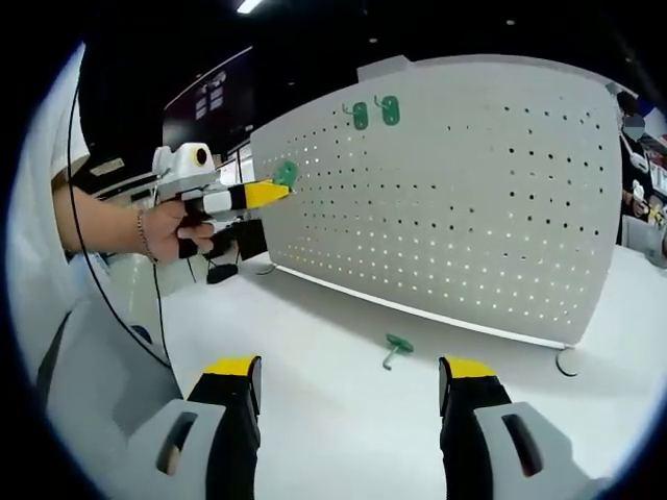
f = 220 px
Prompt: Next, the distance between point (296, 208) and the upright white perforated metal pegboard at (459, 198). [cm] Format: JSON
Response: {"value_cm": 32}

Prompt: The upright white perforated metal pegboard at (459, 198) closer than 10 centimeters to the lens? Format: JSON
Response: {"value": false}

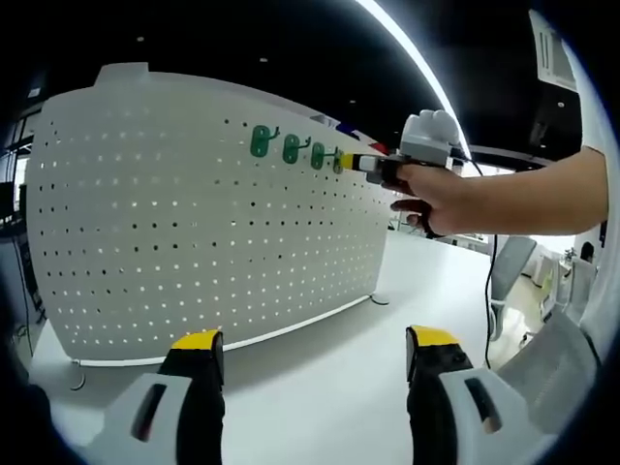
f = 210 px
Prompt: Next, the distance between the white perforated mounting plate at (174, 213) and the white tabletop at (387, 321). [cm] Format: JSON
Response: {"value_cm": 46}

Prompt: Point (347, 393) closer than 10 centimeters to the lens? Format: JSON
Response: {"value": false}

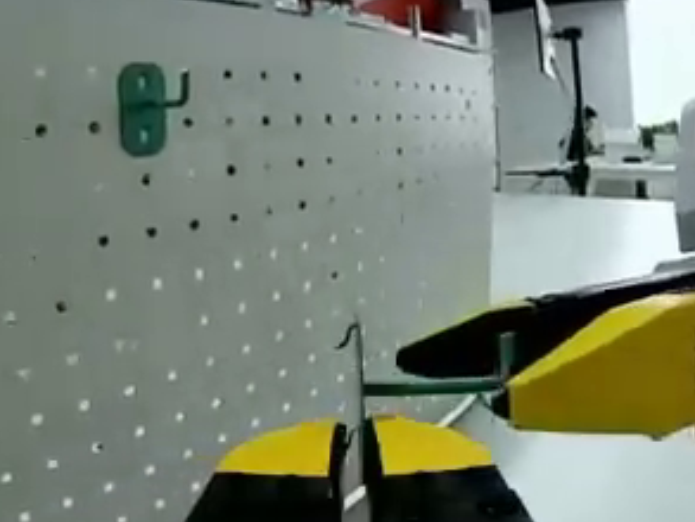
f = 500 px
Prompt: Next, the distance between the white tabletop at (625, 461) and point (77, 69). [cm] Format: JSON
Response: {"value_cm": 51}

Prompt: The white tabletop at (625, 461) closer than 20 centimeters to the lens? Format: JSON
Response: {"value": false}

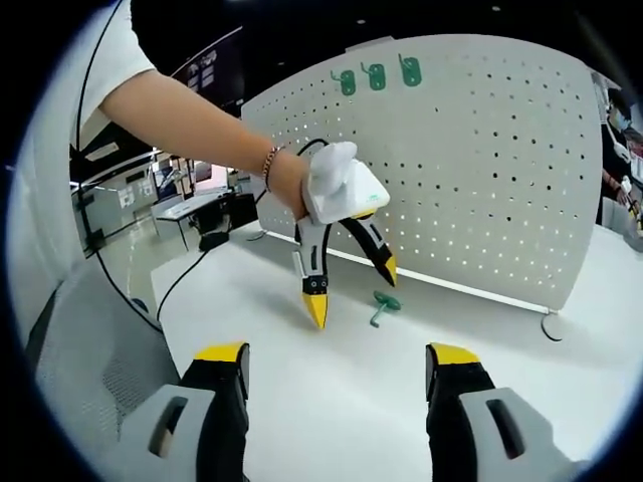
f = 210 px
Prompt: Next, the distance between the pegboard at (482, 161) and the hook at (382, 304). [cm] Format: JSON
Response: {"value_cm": 23}

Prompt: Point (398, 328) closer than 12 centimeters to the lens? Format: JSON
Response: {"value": false}

